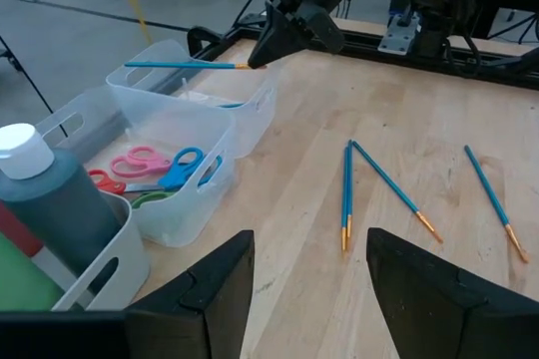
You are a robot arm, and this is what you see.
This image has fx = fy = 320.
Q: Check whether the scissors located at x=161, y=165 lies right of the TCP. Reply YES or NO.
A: NO
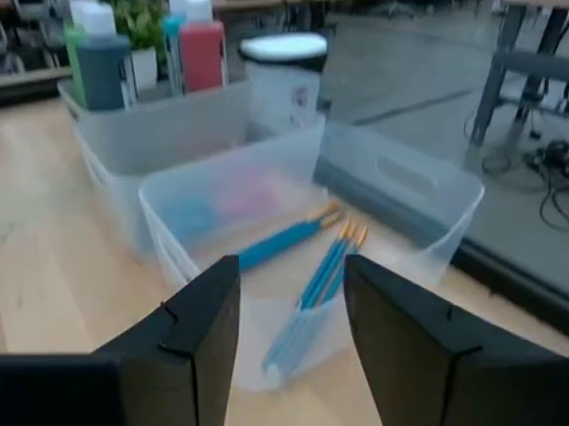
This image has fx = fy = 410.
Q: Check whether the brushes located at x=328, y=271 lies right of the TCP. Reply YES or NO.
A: YES
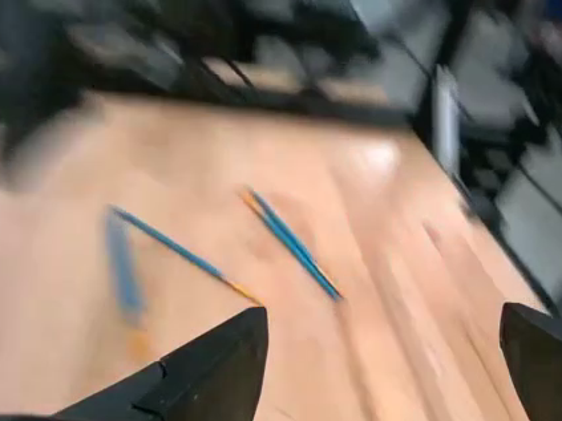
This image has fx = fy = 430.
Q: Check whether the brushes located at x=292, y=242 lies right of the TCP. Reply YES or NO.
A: NO
